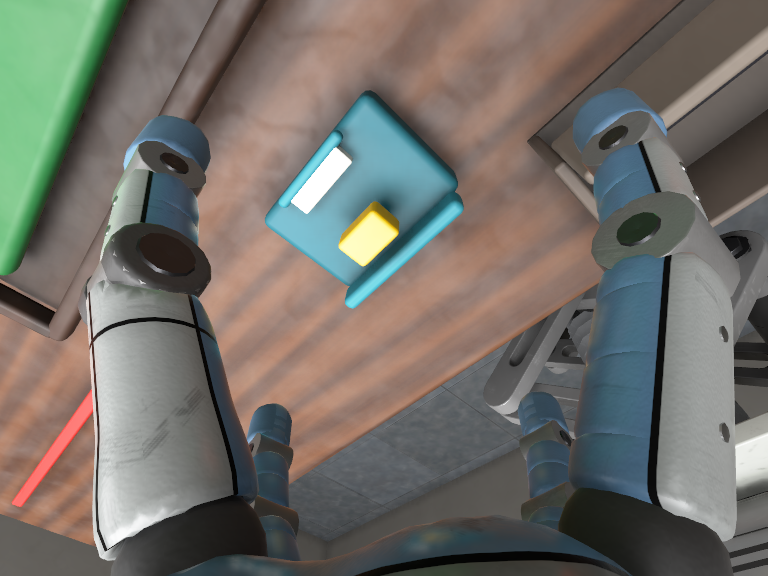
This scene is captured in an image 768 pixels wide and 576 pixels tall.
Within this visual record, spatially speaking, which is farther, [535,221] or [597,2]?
[535,221]

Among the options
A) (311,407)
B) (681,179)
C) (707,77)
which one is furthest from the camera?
(311,407)

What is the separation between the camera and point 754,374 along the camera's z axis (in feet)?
1.583

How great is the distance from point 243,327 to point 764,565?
0.416 metres

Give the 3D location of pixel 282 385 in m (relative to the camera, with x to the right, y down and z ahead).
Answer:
(-0.102, 0.098, 0.394)

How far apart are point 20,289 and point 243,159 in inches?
8.74

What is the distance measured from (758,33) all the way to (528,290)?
7.71 inches

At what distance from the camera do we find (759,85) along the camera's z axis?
8.75 inches

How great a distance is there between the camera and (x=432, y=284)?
0.316 m

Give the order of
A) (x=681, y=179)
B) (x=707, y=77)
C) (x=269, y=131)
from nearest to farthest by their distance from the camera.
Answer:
(x=681, y=179) → (x=707, y=77) → (x=269, y=131)

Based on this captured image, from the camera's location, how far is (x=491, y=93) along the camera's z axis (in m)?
0.235

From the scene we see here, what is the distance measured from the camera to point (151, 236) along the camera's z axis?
0.202 ft

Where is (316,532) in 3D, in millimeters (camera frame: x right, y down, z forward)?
(-367, 1328, 2139)

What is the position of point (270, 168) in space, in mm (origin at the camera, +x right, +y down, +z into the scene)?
(-77, -82, 269)

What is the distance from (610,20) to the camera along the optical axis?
212 mm

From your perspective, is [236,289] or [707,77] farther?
[236,289]

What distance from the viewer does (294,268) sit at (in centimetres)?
31.4

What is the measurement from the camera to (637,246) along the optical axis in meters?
0.058

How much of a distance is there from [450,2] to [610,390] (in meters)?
0.233

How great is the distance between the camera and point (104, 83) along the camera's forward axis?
0.225 meters

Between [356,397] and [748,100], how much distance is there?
36.6cm

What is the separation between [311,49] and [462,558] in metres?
0.258

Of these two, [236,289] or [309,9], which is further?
[236,289]
